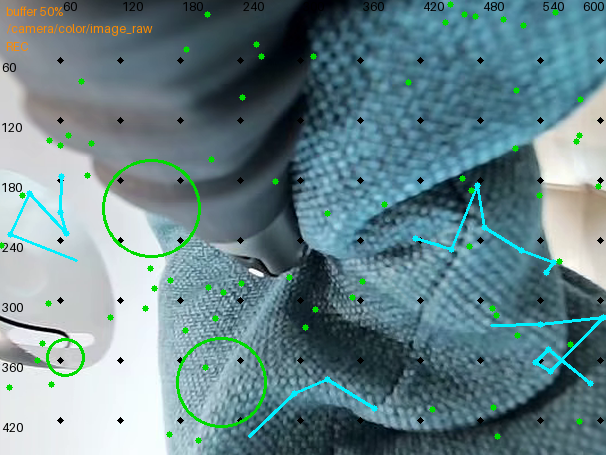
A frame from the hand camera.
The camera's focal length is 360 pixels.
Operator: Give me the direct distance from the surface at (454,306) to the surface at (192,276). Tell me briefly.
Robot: Looks like 0.074 m.
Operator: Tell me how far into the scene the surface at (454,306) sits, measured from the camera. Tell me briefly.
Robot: Estimated at 0.069 m.
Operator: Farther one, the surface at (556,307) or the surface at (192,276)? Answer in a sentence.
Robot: I'd go with the surface at (192,276).
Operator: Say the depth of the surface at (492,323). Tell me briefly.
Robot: Around 0.070 m.
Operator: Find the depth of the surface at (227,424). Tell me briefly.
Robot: Approximately 0.073 m.
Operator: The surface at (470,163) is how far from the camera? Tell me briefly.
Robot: Approximately 0.062 m.
